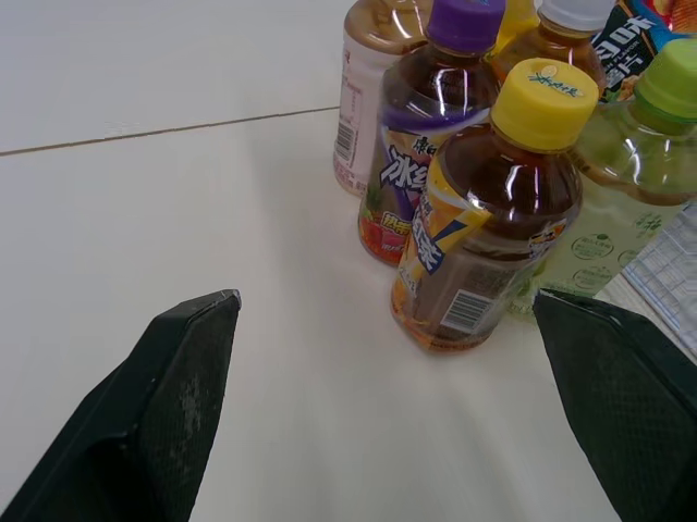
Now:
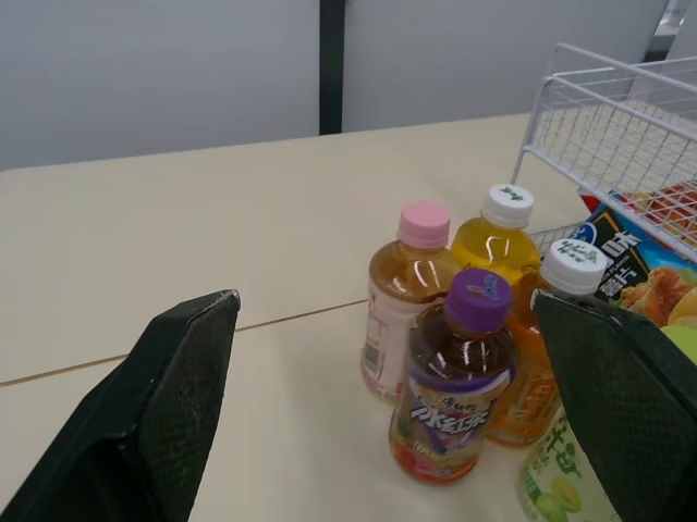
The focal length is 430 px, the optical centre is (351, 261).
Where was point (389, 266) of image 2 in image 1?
[366, 16]
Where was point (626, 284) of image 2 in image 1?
[629, 73]
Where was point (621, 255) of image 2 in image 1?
[630, 41]
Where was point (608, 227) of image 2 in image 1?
[621, 14]
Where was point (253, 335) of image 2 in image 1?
[223, 133]
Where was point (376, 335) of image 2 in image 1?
[349, 110]
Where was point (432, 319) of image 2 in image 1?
[412, 56]
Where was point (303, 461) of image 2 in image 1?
[268, 245]
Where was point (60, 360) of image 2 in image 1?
[3, 144]
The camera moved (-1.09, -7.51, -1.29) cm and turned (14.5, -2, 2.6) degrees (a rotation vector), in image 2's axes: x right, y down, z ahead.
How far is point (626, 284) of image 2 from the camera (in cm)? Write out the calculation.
In image 1: (629, 73)
Lens distortion: small
With the camera's turn undone = (629, 73) rotated by (-14.5, 2, -2.6) degrees = (622, 178)
Parallax in y = 178 − 284 = -106 px
Pixels from centre = 178 − 261 = -83 px
Depth = (focal length × move down − pixels from centre × move ahead) ÷ parallax = (430 × (-7.51) − (-83) × (-1.29)) ÷ (-106) = (-3229.3 − 107.07) ÷ (-106) = -3336.37 ÷ (-106) = 31.5 cm
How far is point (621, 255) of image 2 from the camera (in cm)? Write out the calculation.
In image 1: (630, 41)
Lens distortion: small
With the camera's turn undone = (630, 41) rotated by (-14.5, 2, -2.6) degrees = (617, 150)
Parallax in y = 150 − 255 = -105 px
Pixels from centre = 150 − 261 = -111 px
Depth = (focal length × move down − pixels from centre × move ahead) ÷ parallax = (430 × (-7.51) − (-111) × (-1.29)) ÷ (-105) = (-3229.3 − 143.19) ÷ (-105) = -3372.49 ÷ (-105) = 32.1 cm
